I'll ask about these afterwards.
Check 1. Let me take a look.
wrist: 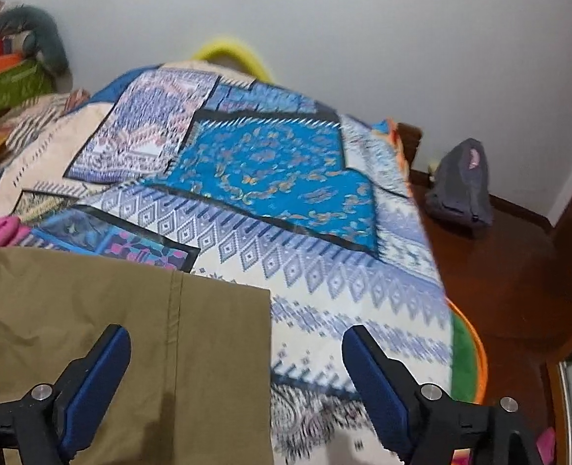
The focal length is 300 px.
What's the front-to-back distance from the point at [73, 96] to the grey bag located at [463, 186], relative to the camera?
38.6 cm, approximately.
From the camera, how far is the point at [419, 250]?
It's about 32.7 cm away.
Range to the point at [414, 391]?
It's roughly 7.3 cm from the lens.
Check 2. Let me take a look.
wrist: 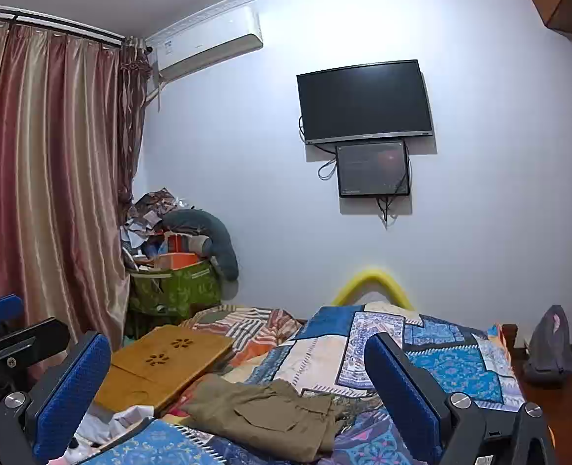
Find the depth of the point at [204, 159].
204.6 cm.
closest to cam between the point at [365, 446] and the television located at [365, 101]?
The point at [365, 446] is closer to the camera.
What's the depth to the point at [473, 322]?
About 149.9 cm.
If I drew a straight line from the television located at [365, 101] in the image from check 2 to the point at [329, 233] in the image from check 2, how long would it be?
Around 79.2 cm, point to point.
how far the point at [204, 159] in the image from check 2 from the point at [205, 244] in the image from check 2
Around 61.5 cm.
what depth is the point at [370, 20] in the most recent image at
Somewhere near 149.5 cm.
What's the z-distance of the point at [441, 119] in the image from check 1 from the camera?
Looks like 132.1 cm.
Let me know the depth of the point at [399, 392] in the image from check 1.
7.2 cm from the camera.
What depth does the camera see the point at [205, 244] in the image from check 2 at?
Roughly 187.1 cm from the viewpoint.
